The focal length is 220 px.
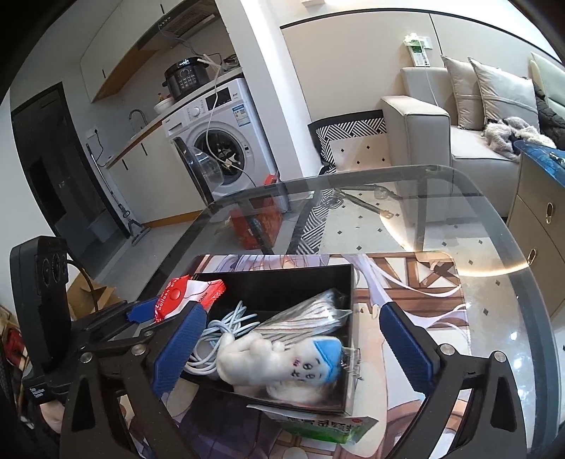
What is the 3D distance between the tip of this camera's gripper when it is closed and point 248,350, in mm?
48

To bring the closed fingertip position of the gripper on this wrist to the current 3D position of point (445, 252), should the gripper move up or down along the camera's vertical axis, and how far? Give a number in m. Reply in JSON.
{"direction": "up", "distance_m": 0.026}

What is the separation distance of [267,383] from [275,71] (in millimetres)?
1205

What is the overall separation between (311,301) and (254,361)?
0.218ft

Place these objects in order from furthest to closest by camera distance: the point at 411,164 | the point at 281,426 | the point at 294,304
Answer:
the point at 411,164 → the point at 294,304 → the point at 281,426

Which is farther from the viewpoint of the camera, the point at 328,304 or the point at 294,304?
the point at 294,304

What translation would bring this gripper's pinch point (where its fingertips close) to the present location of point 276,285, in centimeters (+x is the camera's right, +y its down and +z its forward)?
(-1.7, 0.3, 8.0)

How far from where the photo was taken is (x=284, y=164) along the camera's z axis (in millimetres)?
1110

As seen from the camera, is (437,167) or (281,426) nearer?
(281,426)

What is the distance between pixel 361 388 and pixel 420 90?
1472mm

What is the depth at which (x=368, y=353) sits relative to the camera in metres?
0.180

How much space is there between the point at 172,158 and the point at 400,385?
167.5 centimetres

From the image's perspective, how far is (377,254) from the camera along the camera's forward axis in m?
0.271

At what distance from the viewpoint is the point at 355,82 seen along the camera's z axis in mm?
1096

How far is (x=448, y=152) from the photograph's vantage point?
61.2cm

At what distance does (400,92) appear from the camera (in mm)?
1035

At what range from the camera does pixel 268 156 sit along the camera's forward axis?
1.085 meters

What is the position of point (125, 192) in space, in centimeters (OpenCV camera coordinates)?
(-172.4, -52.9, 169.0)

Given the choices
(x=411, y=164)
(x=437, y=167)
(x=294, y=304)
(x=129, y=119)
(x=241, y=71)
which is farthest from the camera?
(x=129, y=119)

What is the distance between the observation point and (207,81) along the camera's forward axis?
3.242ft

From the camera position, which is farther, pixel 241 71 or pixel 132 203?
pixel 132 203

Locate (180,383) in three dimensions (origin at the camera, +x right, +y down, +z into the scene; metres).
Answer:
(-0.139, 0.172, 0.201)

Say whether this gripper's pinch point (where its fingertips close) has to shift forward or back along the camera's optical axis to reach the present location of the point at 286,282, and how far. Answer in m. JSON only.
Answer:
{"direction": "forward", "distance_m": 0.075}

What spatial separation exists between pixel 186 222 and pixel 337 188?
64.71 inches

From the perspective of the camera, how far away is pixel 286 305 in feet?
0.746

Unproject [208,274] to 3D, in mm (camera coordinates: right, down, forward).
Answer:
(-95, 34, 229)

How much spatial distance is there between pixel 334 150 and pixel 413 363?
1.602 m
